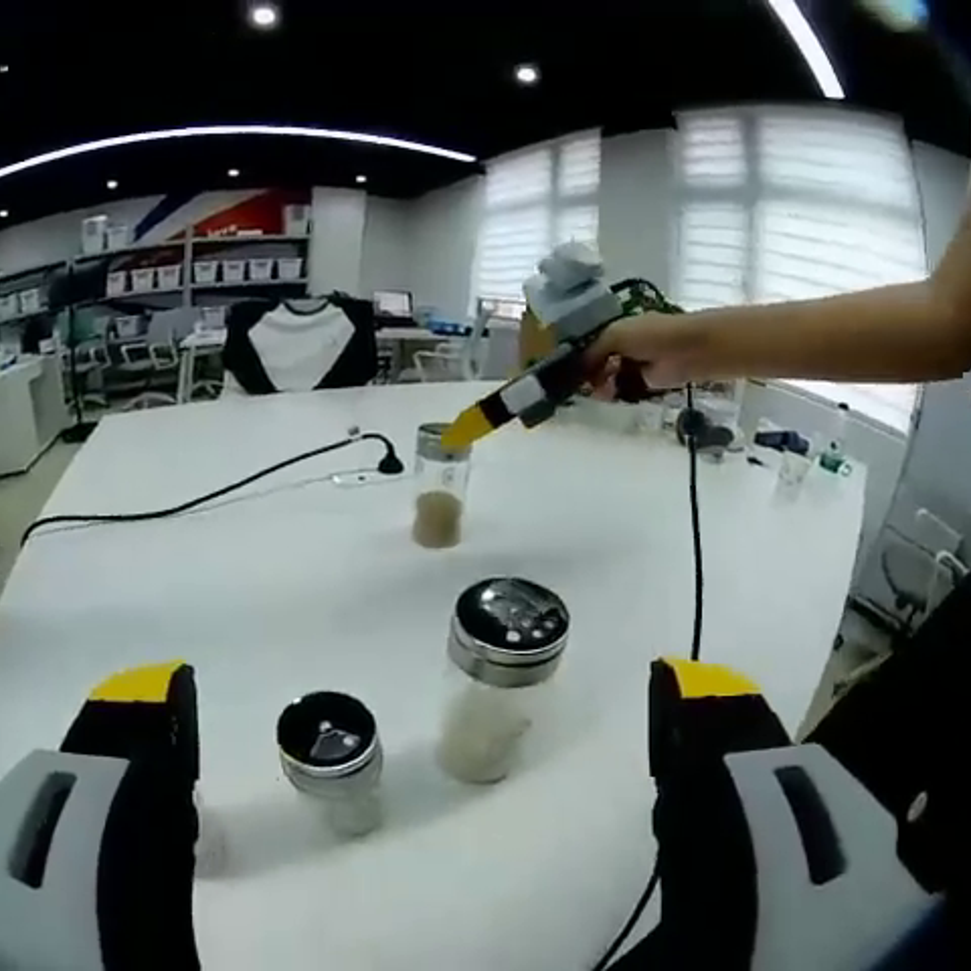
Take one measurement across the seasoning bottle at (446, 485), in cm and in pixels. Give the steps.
True size ~ 5.1 cm
Edge pixels: (414, 484), (465, 486)
Apparent size = sqrt((465 - 414)**2 + (486 - 484)**2) = 51 px
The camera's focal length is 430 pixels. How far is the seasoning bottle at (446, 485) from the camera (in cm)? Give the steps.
Depth = focal length * true size / apparent size = 430 * 5.1 / 51 = 43.0 cm
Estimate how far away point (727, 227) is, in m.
1.702
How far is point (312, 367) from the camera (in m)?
1.167
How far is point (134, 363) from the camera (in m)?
3.266
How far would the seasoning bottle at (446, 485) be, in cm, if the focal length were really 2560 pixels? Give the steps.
Depth = focal length * true size / apparent size = 2560 * 5.1 / 51 = 256.0 cm
